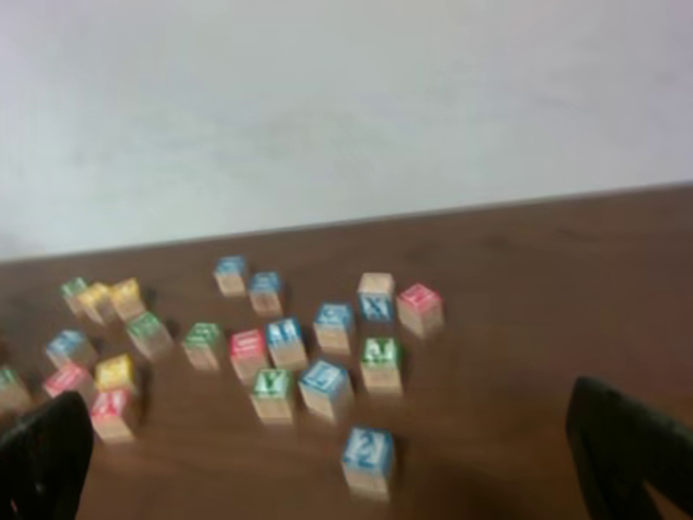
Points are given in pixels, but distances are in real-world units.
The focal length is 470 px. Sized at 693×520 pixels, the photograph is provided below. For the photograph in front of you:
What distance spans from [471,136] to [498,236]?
0.395 ft

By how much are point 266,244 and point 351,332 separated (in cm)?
22.3

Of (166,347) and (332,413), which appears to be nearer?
(332,413)

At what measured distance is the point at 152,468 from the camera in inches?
14.44

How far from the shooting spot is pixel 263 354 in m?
0.416

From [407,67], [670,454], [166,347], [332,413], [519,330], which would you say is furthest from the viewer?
[407,67]

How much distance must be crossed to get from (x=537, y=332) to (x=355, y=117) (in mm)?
307

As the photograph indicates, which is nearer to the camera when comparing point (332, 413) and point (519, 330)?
point (332, 413)

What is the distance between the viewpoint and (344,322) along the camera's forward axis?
1.399 ft

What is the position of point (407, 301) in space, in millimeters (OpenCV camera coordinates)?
(56, 38, 436)

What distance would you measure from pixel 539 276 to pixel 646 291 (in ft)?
0.296

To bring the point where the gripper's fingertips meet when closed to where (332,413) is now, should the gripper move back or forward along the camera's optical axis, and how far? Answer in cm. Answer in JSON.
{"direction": "forward", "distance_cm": 28.0}

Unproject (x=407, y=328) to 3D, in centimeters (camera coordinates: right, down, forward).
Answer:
(5.7, 6.5, 45.0)

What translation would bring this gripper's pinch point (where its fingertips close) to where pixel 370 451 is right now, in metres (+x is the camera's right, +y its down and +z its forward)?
(0.022, 0.095, 0.225)

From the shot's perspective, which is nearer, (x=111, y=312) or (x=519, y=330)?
(x=519, y=330)

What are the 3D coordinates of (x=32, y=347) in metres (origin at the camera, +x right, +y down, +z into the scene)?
(-0.364, 0.101, 0.518)

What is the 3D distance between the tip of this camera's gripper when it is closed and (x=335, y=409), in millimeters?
295

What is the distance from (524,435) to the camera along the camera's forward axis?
1.134 feet

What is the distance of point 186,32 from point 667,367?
55.4cm

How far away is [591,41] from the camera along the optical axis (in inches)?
19.20

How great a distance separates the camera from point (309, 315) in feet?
1.600

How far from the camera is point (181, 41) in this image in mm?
509

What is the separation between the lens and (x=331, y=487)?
1.096 ft

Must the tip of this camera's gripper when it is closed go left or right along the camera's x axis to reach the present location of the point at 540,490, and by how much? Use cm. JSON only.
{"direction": "right", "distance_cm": 13.2}

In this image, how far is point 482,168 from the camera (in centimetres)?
57.8

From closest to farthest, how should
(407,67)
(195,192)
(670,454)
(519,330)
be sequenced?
(670,454), (519,330), (407,67), (195,192)

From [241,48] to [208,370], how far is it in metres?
0.347
